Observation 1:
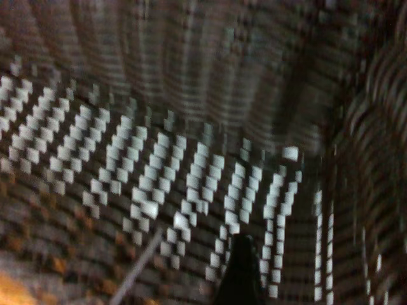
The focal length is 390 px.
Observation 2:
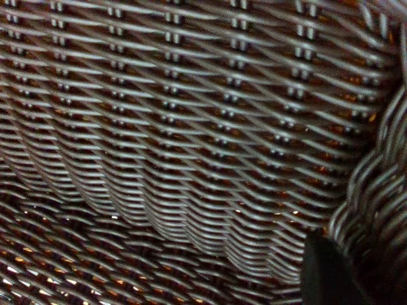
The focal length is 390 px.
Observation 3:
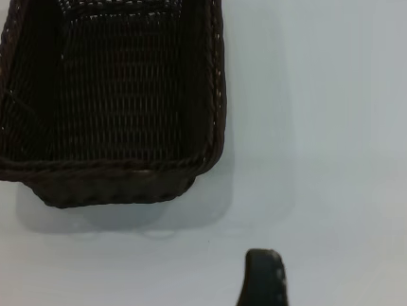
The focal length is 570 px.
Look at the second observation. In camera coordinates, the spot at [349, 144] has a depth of 16.2 cm.
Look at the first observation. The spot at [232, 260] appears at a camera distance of 10.5 cm.
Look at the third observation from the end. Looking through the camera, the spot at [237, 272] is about 9.9 cm away.
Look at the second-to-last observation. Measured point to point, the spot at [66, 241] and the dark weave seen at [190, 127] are 11.4 cm apart.
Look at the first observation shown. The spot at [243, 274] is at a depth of 9.8 cm.
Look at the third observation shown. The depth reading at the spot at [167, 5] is 64.9 cm.
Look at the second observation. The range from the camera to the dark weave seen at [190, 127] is 18.2 cm.
